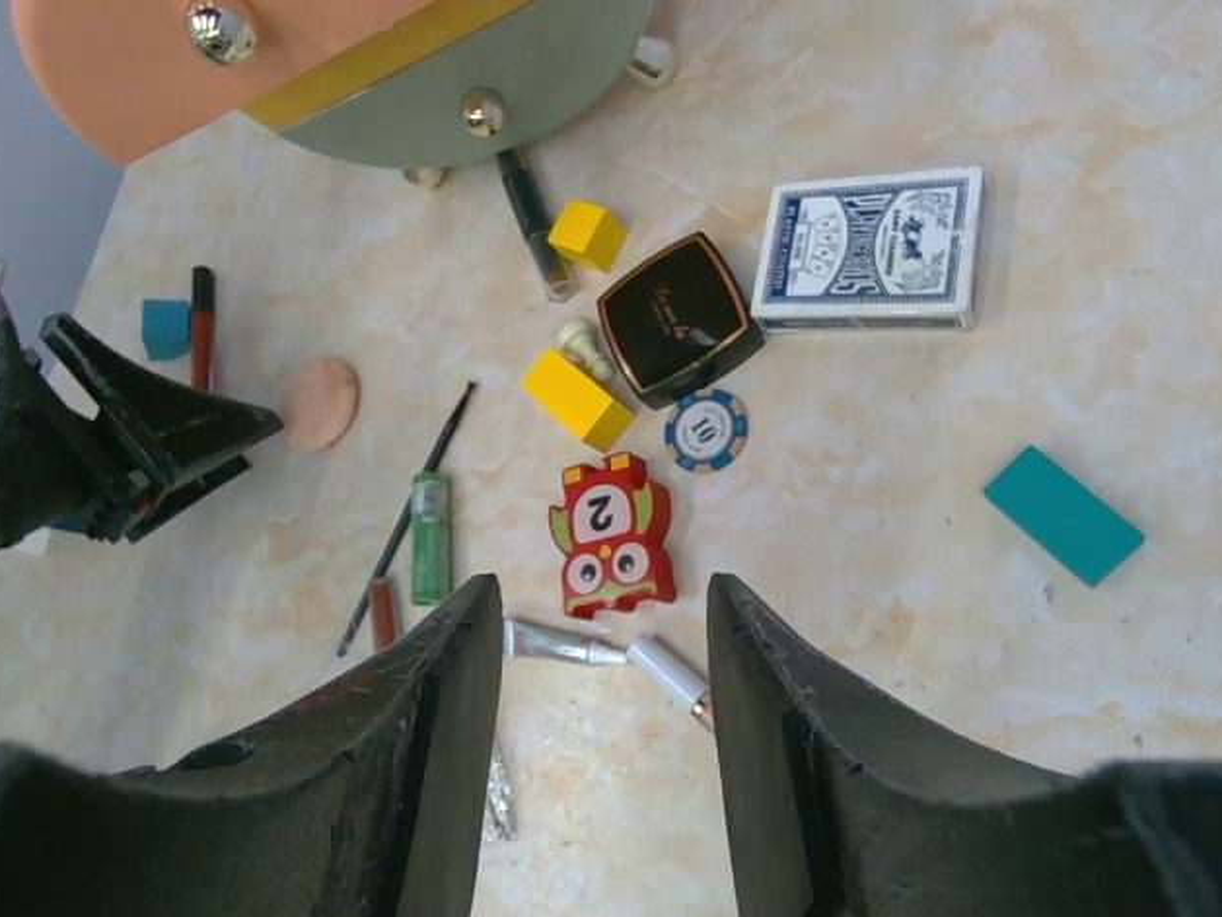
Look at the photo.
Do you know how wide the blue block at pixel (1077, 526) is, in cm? 2.5 cm
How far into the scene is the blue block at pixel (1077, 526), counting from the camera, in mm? 298 mm
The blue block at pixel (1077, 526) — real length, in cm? 5.0 cm
